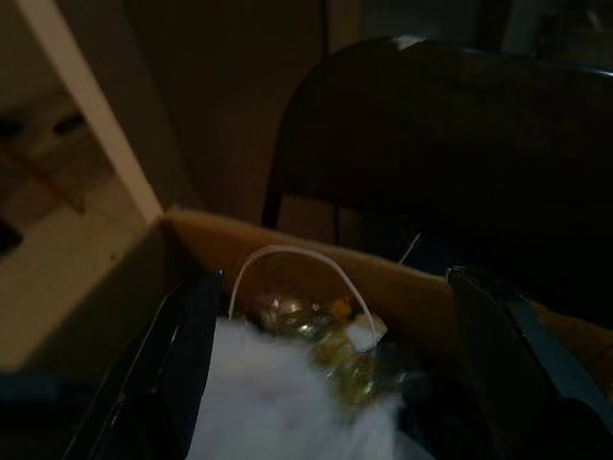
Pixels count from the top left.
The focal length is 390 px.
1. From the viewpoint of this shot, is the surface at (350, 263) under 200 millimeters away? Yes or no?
No
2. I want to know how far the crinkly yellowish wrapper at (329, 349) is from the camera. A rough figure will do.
Roughly 341 millimeters
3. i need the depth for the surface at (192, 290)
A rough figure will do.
Roughly 91 millimeters
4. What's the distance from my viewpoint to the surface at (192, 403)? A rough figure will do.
Roughly 81 millimeters
